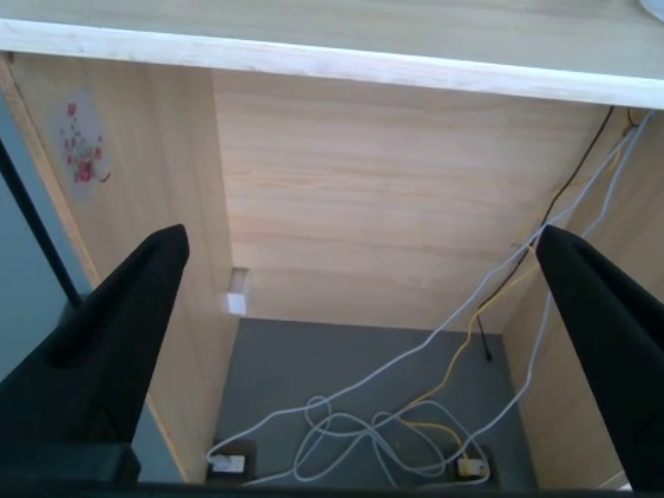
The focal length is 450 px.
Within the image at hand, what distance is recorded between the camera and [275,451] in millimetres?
1028

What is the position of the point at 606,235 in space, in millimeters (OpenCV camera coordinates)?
(514, -24, 847)

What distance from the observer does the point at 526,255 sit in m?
1.049

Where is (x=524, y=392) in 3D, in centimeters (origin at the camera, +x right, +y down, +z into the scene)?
(47.6, 35.4, 111.2)

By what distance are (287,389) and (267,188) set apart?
1.648ft

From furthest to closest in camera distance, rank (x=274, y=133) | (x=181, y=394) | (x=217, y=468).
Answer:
(x=217, y=468) → (x=274, y=133) → (x=181, y=394)

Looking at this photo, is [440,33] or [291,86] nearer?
[440,33]

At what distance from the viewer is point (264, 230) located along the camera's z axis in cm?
103.1

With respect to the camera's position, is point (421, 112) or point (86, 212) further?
point (421, 112)

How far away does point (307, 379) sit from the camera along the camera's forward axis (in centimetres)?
113.7

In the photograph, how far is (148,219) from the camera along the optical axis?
55.6 cm

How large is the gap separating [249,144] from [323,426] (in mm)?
662

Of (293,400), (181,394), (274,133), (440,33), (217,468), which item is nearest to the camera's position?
(440,33)

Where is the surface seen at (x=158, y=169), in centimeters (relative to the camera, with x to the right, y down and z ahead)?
(-22.0, -10.0, 57.8)

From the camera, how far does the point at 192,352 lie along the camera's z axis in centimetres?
80.3

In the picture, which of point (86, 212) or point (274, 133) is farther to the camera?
point (274, 133)

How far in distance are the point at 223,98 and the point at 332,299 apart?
589mm

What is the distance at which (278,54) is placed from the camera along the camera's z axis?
363mm

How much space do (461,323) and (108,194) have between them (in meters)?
1.000

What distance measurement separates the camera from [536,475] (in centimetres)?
103.5

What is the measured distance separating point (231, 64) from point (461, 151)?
598 millimetres

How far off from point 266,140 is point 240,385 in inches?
23.84

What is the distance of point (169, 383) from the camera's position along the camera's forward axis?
67.8cm
